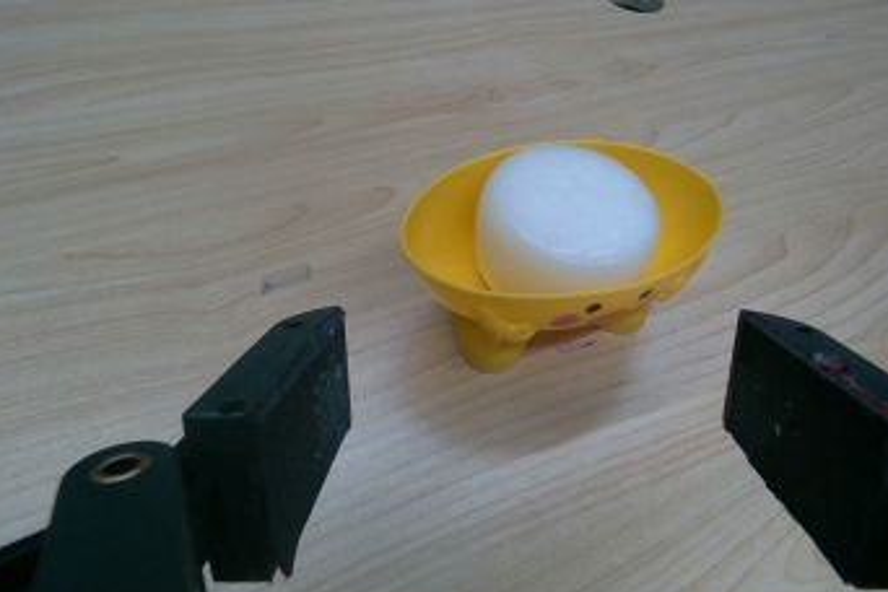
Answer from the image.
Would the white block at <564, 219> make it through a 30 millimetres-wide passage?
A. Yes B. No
B
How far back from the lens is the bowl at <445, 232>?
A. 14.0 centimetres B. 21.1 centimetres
B
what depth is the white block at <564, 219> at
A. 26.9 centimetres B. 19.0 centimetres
B
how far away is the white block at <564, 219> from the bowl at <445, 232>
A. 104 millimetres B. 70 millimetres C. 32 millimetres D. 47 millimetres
D
